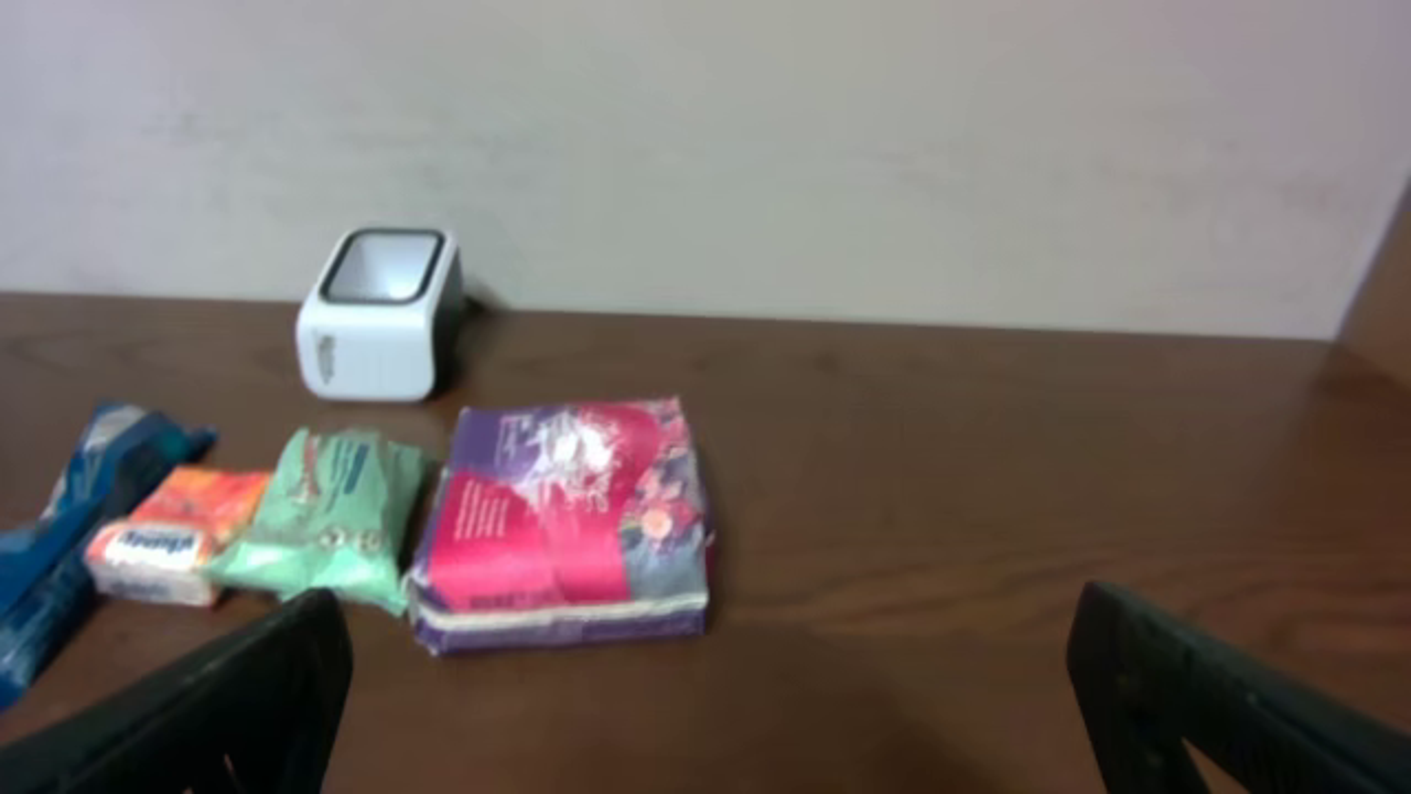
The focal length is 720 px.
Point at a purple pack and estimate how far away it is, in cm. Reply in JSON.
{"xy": [565, 541], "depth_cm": 28.9}
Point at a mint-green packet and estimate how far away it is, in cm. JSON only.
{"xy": [320, 539], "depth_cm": 31.2}
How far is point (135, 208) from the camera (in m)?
0.568
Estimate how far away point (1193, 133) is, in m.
0.546
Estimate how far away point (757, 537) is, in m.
0.374
